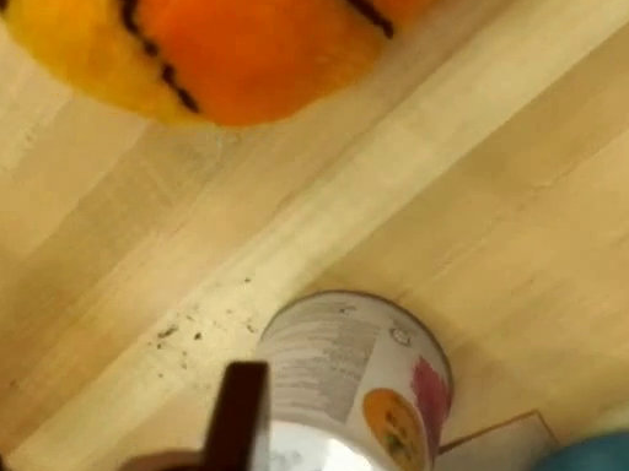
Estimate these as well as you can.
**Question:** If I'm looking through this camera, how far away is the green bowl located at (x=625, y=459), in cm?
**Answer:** Around 29.5 centimetres.

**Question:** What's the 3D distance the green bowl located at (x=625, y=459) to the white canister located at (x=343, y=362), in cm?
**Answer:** Around 10.3 centimetres.

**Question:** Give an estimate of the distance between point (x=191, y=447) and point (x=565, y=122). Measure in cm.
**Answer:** Around 20.3 centimetres.

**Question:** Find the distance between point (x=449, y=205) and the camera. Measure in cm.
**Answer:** Around 30.6 centimetres.

